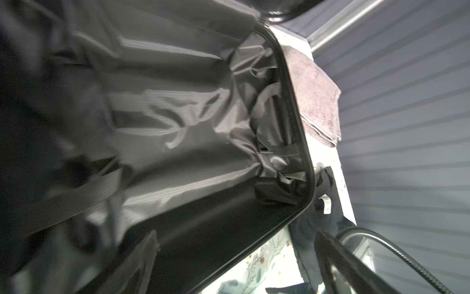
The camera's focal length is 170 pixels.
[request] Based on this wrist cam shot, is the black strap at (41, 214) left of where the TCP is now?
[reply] Yes
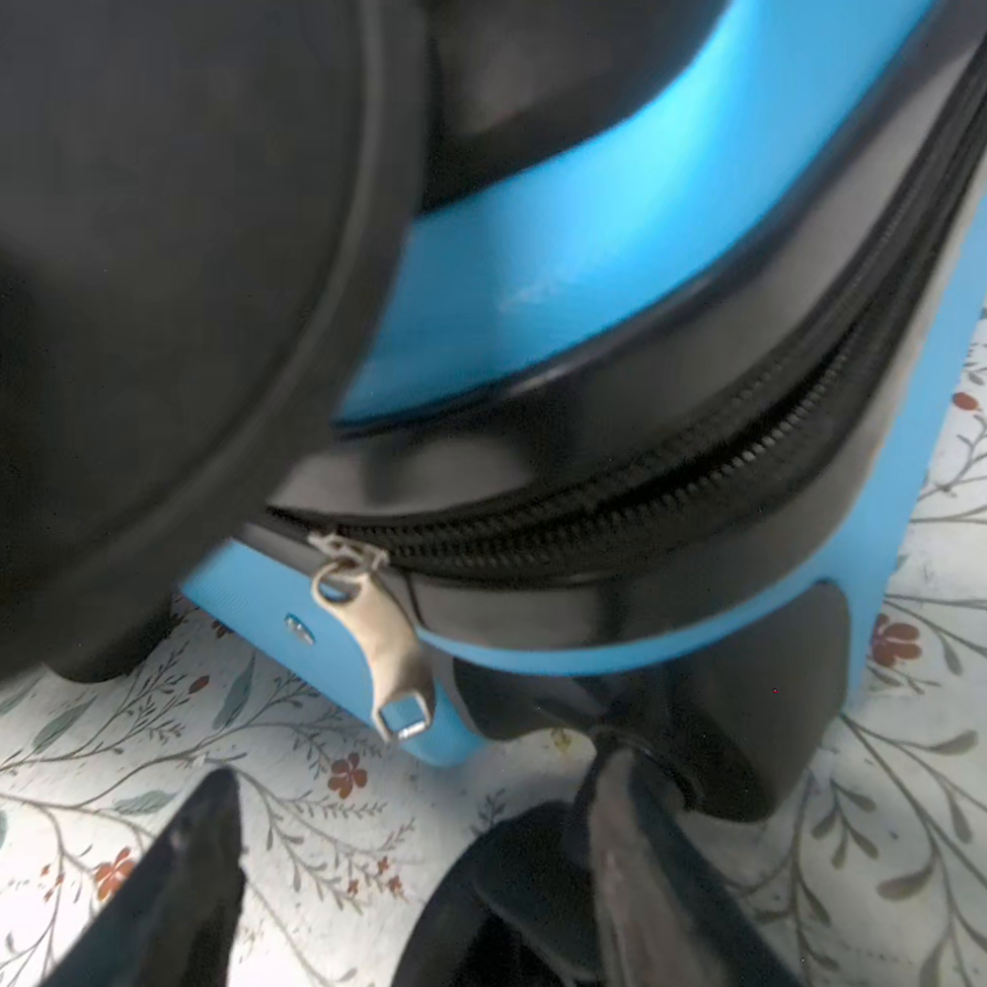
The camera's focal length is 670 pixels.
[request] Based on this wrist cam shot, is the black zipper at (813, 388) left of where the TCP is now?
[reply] No
